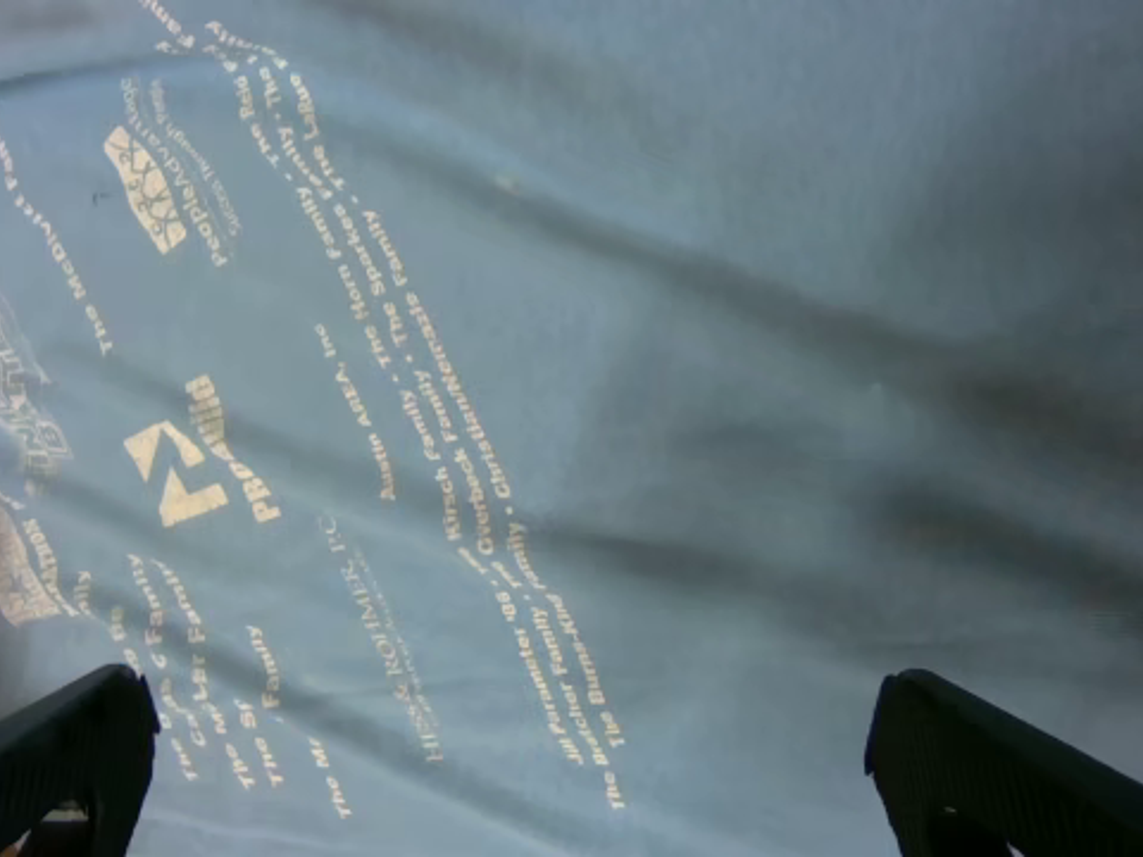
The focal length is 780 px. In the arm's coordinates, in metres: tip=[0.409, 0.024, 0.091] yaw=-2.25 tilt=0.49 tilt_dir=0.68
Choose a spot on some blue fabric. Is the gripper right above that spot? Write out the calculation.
Blue fabric: at (639, 403)
Spot straight below the gripper: (714, 453)
Gap right in the picture ≈ -0.019 m
Gap up in the picture ≈ 0.009 m
Picture right, in the arm's axes = (cos(yaw), sin(yaw)) = (cos(-2.25), sin(-2.25)) = (-0.628, -0.778)
Picture up, in the arm's axes = (-sin(yaw), cos(yaw)) = (0.778, -0.628)
Move = gap right × picture right + gap up × picture up = -0.019 × (-0.628, -0.778) + 0.009 × (0.778, -0.628) = (0.019, 0.009) m
Target = tip + move = (0.409, 0.024) + (0.019, 0.009) = (0.428, 0.033) m
Distance to move = √(0.019² + 0.009²) = 0.021 m
Lined up (within 0.02 m)? 0.021 ≥ 0.02, so no
